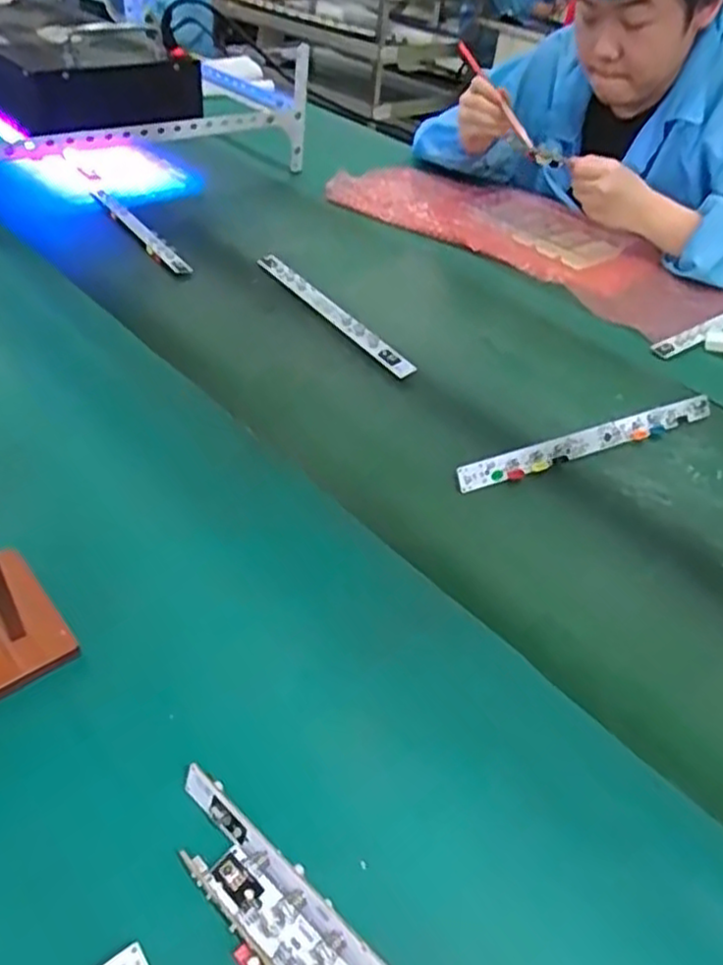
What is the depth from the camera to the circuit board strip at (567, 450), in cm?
63.1
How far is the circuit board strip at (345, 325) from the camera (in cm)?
77.7
